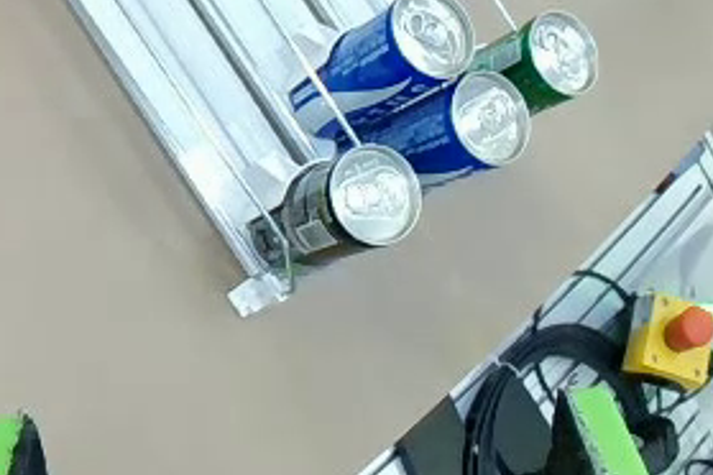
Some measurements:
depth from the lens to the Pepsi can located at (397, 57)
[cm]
47.4 cm
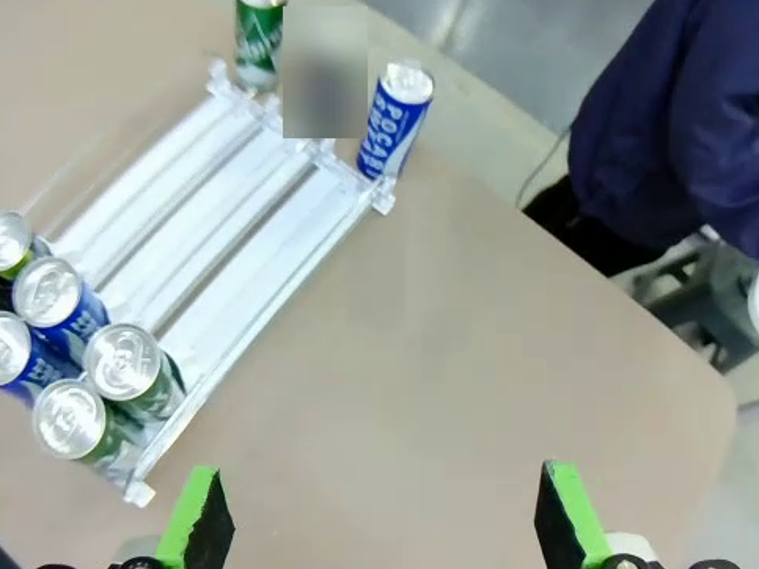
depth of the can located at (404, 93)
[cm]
47.3 cm
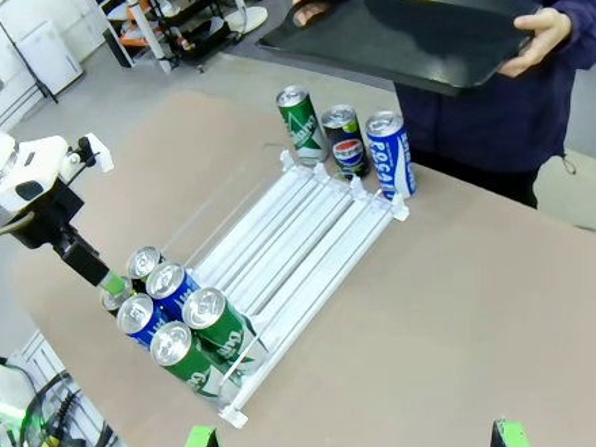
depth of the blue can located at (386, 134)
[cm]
61.7 cm
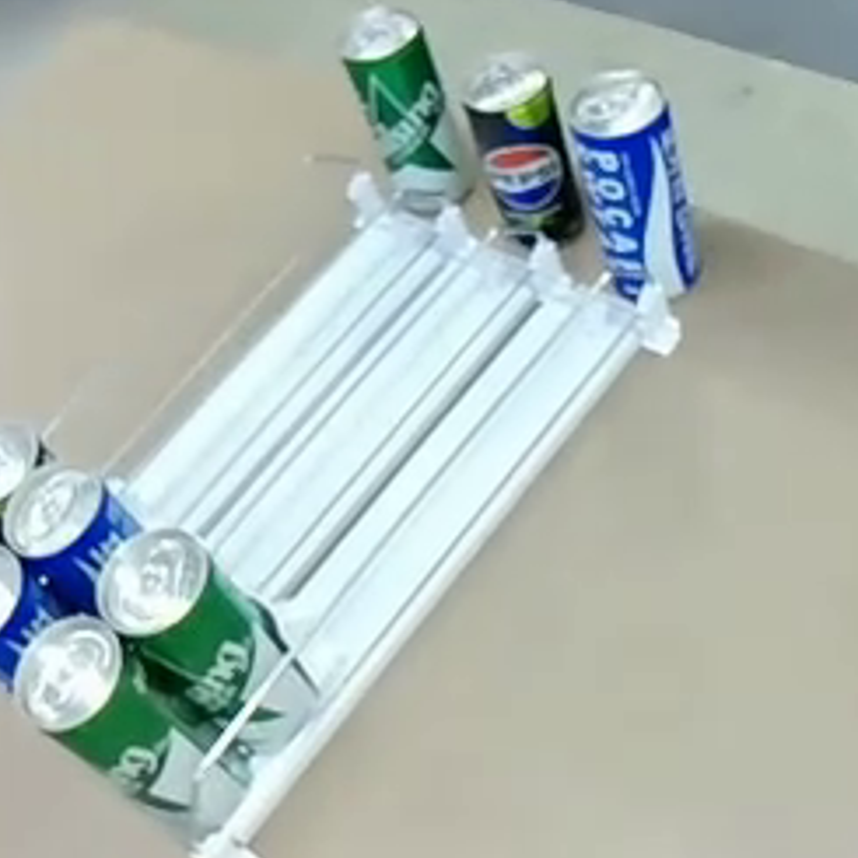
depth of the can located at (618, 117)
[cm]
62.2 cm
